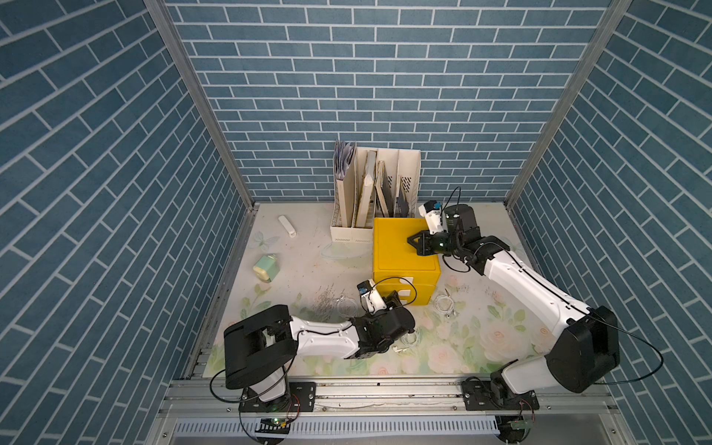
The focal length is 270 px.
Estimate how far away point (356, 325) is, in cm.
61.7
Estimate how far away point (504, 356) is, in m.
0.83
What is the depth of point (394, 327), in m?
0.62
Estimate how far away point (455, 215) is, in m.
0.62
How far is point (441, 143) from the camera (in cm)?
104.4
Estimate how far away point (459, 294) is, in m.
0.96
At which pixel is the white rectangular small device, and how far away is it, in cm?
(291, 232), 109.4 cm
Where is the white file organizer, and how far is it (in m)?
(370, 184), 0.940 m
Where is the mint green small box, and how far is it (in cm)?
(266, 267), 93.7 cm
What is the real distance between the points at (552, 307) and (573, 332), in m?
0.05
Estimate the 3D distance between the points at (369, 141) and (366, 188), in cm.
21.4
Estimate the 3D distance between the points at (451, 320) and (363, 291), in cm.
35.2
